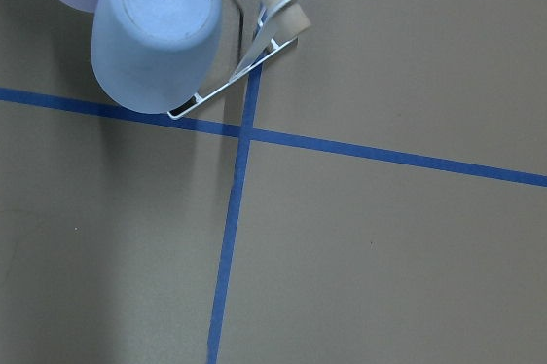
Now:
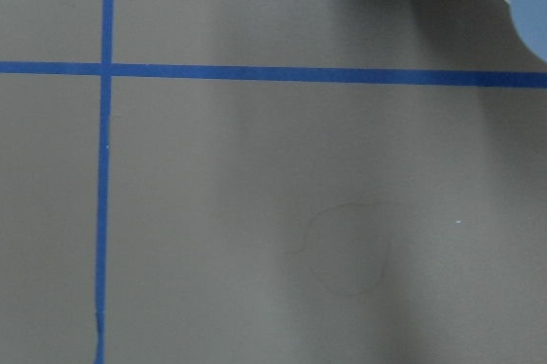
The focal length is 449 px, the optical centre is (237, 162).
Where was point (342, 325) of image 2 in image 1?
out of view
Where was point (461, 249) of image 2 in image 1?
[77, 252]
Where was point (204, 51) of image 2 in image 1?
out of view
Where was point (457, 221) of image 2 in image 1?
[76, 228]
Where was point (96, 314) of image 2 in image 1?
out of view
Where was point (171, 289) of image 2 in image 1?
out of view
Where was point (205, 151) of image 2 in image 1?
out of view
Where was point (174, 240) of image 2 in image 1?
out of view
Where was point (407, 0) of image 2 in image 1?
[47, 34]
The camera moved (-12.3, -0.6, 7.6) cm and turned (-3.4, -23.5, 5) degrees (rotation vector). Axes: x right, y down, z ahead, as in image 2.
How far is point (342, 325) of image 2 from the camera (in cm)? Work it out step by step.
Same point in image 1: out of view, so can't triangulate
Depth ≈ 33.8 cm
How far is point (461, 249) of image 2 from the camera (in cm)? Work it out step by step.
Same point in image 1: (77, 252)
Lens distortion: small
With the camera's turn undone = (77, 252) rotated by (3.4, 23.5, -5) degrees = (275, 225)
Shift in x = 275 − 461 = -186 px
Pixels from centre = 275 − 237 = 38 px
Depth = (focal length × move right − pixels from centre × move ahead) ÷ shift = (449 × (-12.3) − 38 × 7.6) ÷ (-186) = (-5522.7 − 288.8) ÷ (-186) = -5811.5 ÷ (-186) = 31.2 cm
